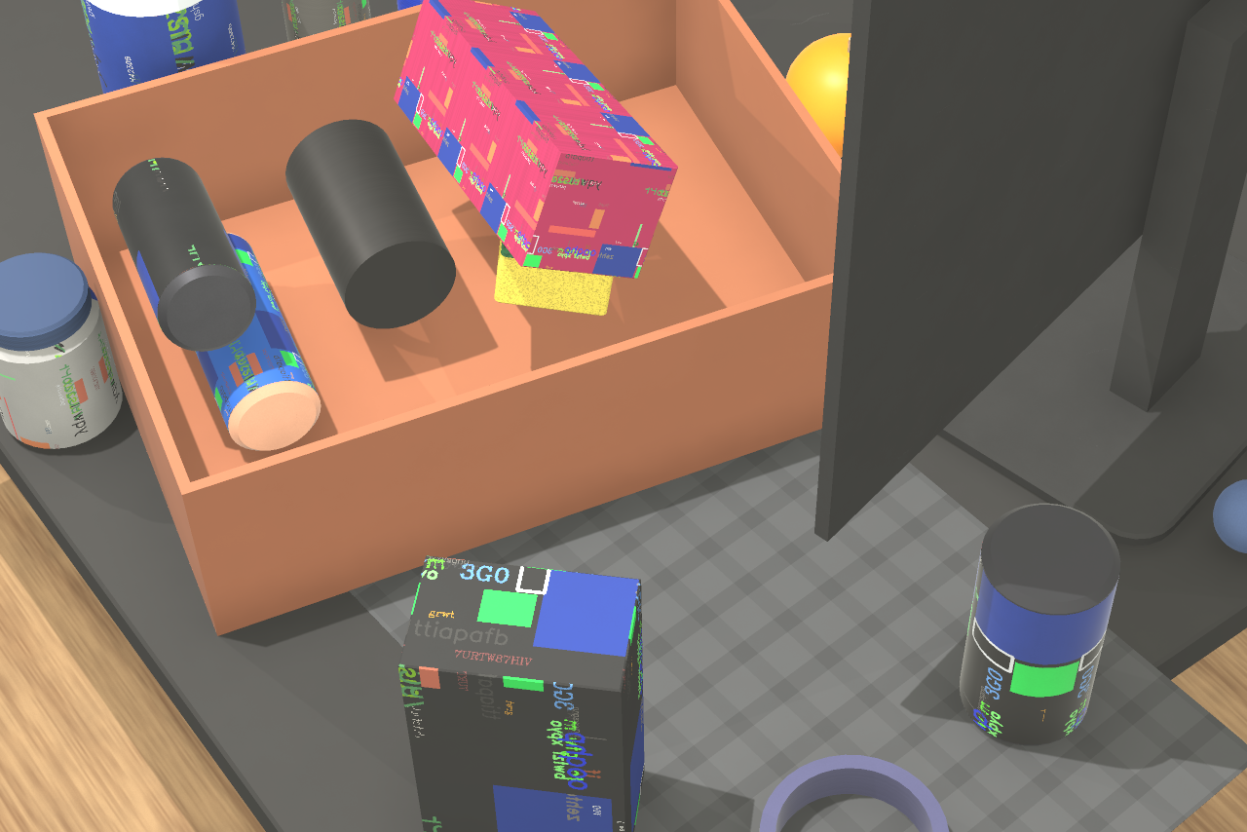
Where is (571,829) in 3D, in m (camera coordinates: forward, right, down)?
(1.137, -0.025, 0.197)

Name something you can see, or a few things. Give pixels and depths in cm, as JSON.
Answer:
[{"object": "jar", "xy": [54, 354], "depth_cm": 128.6}]

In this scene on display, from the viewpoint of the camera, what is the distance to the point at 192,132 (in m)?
1.398

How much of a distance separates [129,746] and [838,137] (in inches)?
32.86

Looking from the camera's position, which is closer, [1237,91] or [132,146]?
[1237,91]

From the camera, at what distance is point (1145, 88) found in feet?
3.771

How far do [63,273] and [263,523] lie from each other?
0.201 meters

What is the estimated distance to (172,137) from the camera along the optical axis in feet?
4.579

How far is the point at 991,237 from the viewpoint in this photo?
1093mm

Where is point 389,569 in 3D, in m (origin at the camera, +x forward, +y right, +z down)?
(1.280, -0.125, 0.082)

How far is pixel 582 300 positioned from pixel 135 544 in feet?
0.912

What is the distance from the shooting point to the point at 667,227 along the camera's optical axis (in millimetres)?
1448

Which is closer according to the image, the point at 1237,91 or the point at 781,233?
the point at 1237,91

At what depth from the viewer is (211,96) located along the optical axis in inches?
54.54

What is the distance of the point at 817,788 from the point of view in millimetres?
1183

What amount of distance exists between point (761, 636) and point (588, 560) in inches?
4.11

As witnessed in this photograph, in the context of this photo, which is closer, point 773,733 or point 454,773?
point 454,773

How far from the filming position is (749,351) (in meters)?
1.269
